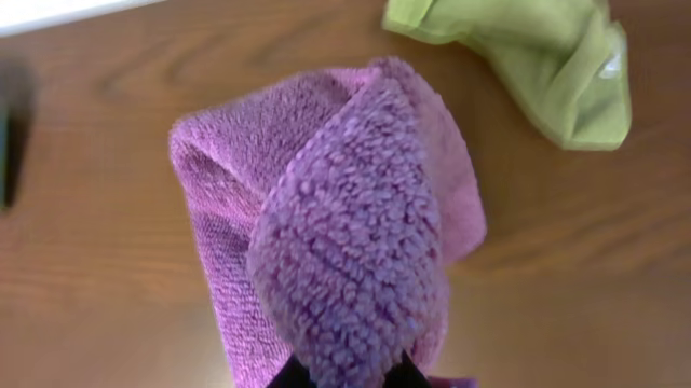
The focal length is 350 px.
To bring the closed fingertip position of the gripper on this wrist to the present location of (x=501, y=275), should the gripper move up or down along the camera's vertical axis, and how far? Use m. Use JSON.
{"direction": "down", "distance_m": 0.039}

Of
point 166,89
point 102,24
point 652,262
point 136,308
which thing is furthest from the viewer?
point 102,24

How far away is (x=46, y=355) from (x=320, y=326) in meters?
0.472

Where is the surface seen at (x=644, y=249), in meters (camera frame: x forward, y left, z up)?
(0.290, -0.252, -0.048)

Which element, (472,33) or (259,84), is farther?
(259,84)

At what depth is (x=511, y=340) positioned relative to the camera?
0.986ft

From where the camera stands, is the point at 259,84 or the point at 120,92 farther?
the point at 120,92

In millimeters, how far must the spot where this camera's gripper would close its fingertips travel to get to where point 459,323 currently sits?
253

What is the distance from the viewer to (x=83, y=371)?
1.221ft

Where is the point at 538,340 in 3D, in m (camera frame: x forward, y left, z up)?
(0.297, -0.167, -0.126)

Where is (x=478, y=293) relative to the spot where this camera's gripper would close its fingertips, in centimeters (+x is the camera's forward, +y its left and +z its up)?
(21.5, -12.1, -5.5)

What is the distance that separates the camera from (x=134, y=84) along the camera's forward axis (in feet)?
1.338

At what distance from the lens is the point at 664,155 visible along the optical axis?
29.6 cm

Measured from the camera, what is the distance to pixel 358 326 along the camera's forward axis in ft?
0.231

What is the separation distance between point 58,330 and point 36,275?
70 millimetres

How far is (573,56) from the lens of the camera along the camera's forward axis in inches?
11.17

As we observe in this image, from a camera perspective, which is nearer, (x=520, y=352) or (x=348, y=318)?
(x=348, y=318)

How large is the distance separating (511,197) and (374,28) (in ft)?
0.710

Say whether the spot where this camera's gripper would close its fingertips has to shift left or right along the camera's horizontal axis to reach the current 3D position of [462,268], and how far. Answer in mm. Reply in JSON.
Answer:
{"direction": "right", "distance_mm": 108}

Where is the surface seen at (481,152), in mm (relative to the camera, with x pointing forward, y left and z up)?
(325, -129, 37)

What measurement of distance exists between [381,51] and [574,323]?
306 millimetres

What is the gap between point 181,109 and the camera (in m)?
0.391

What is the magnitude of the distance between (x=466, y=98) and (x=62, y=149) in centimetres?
46.3

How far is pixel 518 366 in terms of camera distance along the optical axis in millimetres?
297

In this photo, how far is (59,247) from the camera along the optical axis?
398mm

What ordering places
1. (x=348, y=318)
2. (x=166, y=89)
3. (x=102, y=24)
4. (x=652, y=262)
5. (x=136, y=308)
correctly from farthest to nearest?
(x=102, y=24) > (x=166, y=89) > (x=136, y=308) > (x=652, y=262) > (x=348, y=318)

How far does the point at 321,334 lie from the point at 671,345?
35.1cm
